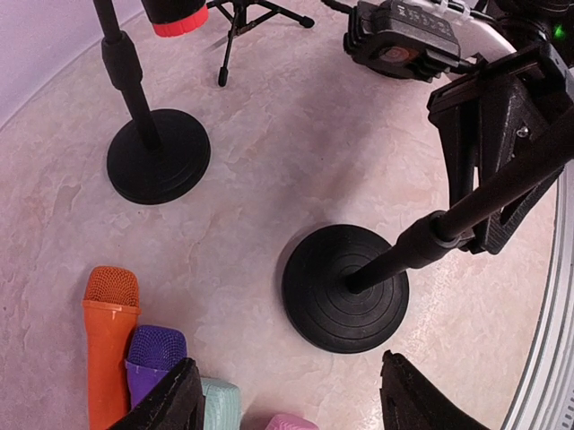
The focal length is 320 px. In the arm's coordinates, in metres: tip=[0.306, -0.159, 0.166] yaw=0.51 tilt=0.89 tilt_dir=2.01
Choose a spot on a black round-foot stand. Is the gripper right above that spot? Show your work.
Black round-foot stand: at (343, 322)
Going straight down, the gripper lands at: (275, 360)
Gap right in the picture ≈ 0.056 m
Gap up in the picture ≈ 0.031 m
Picture right, in the arm's axes = (cos(yaw), sin(yaw)) = (cos(0.51), sin(0.51)) = (0.873, 0.488)
Picture up, in the arm's axes = (-sin(yaw), cos(yaw)) = (-0.488, 0.873)
Move = gap right × picture right + gap up × picture up = 0.056 × (0.873, 0.488) + 0.031 × (-0.488, 0.873) = (0.034, 0.054) m
Target = tip + move = (0.306, -0.159) + (0.034, 0.054) = (0.340, -0.105) m
Length of the move = √(0.034² + 0.054²) = 0.064 m
Lined up (within 0.02 m)? 0.064 ≥ 0.02, so no
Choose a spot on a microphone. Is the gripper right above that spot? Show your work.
Microphone: at (174, 18)
Going straight down, the gripper lands at: (275, 360)
Gap right in the picture ≈ -0.059 m
Gap up in the picture ≈ 0.155 m
Picture right, in the arm's axes = (cos(yaw), sin(yaw)) = (cos(0.51), sin(0.51)) = (0.873, 0.488)
Picture up, in the arm's axes = (-sin(yaw), cos(yaw)) = (-0.488, 0.873)
Move = gap right × picture right + gap up × picture up = -0.059 × (0.873, 0.488) + 0.155 × (-0.488, 0.873) = (-0.127, 0.107) m
Target = tip + move = (0.306, -0.159) + (-0.127, 0.107) = (0.179, -0.052) m
Length of the move = √((-0.127)² + 0.107²) = 0.166 m
Lined up (within 0.02 m)? 0.166 ≥ 0.02, so no
